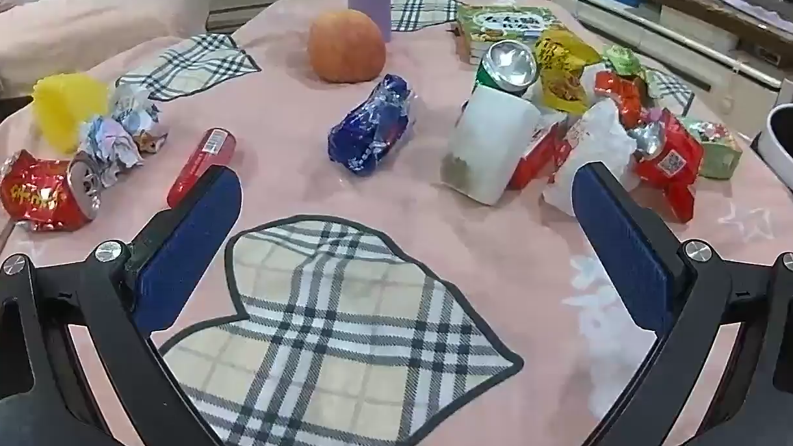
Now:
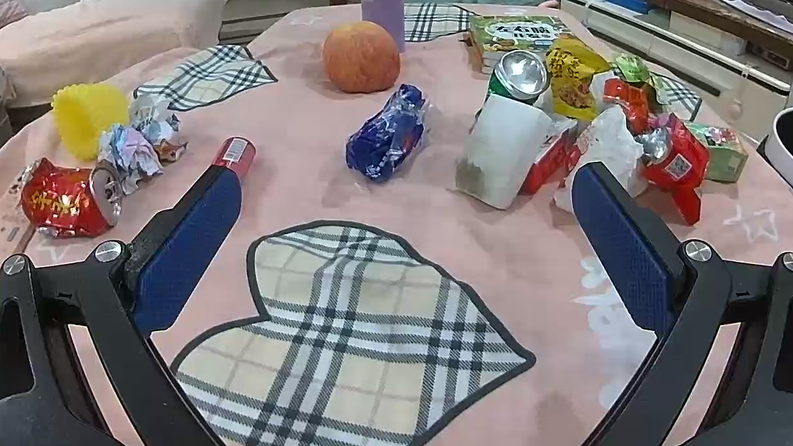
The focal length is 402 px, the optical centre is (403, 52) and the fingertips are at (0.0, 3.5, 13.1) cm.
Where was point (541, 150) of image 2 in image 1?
[530, 144]
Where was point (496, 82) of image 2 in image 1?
[484, 73]
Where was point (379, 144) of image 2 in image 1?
[361, 135]
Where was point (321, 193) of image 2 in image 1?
[302, 186]
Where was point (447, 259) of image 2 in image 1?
[432, 257]
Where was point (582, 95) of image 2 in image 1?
[573, 88]
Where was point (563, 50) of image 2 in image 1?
[553, 41]
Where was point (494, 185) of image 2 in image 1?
[481, 180]
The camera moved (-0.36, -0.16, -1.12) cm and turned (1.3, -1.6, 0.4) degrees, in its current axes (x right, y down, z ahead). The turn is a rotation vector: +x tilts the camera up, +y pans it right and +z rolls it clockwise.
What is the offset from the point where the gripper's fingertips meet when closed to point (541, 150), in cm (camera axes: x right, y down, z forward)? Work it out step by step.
Same point in image 1: (530, 144)
Lens distortion: small
With the camera's turn undone = (530, 144) rotated by (-1.3, 1.6, -0.4) degrees = (544, 154)
Parallax in y = 154 - 150 = 4 px, too small to triangulate
Estimated depth: about 30.5 cm
Right of the camera: about 11.2 cm
Down from the camera: about 7.9 cm
From the fingertips = (right, down, depth) - fingertips = (11.2, 7.9, 30.5) - (0.0, 3.5, 13.1) = (11.2, 4.4, 17.4) cm
If I closed now, would that point be between the fingertips? no
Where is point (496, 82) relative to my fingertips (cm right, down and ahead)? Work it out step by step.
Same point in image 1: (484, 73)
Lens distortion: small
With the camera's turn undone = (484, 73) rotated by (-1.3, 1.6, -0.4) degrees = (496, 82)
Parallax in x = 496 - 496 = 0 px, too small to triangulate
Estimated depth: about 34.3 cm
Right of the camera: about 8.1 cm
Down from the camera: about 2.6 cm
From the fingertips = (right, down, depth) - fingertips = (8.1, 2.6, 34.3) - (0.0, 3.5, 13.1) = (8.1, -0.9, 21.2) cm
If I closed now, would that point be between the fingertips? no
